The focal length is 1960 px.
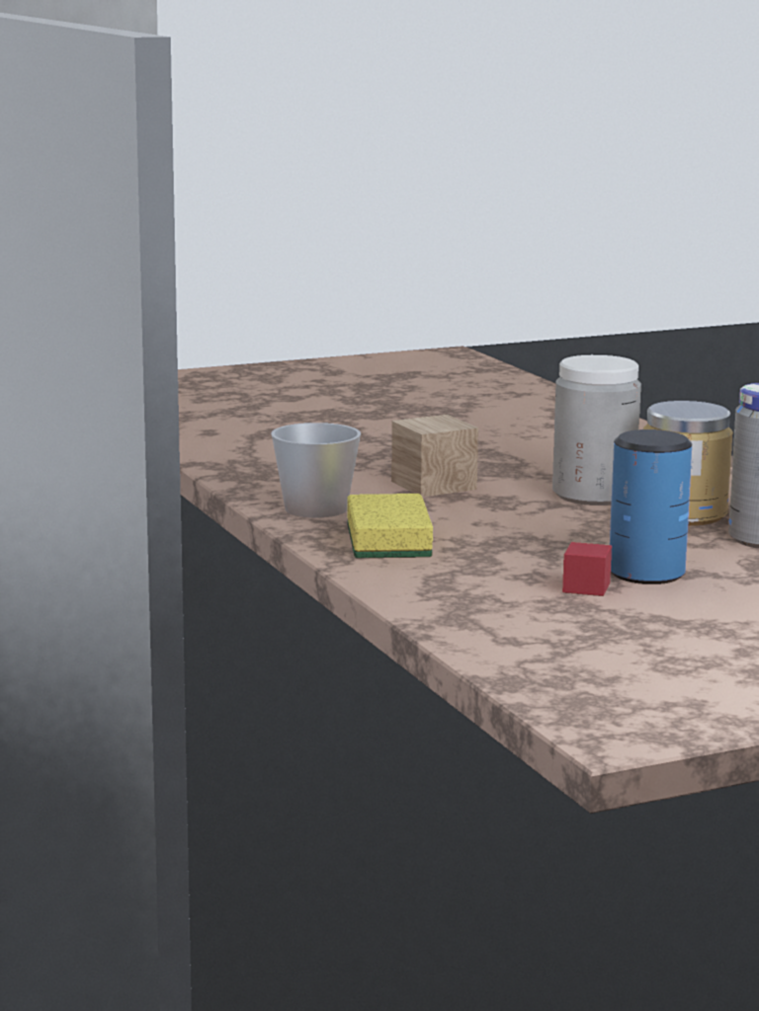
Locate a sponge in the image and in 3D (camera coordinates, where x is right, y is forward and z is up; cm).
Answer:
(389, 526), at (0.9, 172.5, -1.9)

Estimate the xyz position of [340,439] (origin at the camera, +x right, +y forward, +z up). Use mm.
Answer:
(-38, 1891, 64)

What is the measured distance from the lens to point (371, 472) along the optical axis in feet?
6.60

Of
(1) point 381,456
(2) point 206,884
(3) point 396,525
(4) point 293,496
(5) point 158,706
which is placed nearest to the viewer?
(5) point 158,706

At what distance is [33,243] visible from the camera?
126.6cm

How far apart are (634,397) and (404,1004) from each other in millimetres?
1052

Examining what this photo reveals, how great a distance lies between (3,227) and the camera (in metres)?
1.34

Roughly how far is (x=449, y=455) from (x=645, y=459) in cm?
33.2

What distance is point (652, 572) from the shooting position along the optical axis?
1.66m

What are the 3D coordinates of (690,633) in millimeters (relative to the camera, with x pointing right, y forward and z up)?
(246, 1549, -101)

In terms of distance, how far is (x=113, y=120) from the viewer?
1.08 metres

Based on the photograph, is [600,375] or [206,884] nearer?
[600,375]

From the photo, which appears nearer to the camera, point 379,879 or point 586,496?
point 586,496

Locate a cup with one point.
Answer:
(315, 467)

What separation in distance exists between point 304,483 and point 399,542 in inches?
5.91

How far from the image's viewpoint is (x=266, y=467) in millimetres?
2028

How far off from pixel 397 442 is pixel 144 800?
2.759 ft

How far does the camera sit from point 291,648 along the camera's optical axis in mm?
3871

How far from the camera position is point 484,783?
3.25 metres
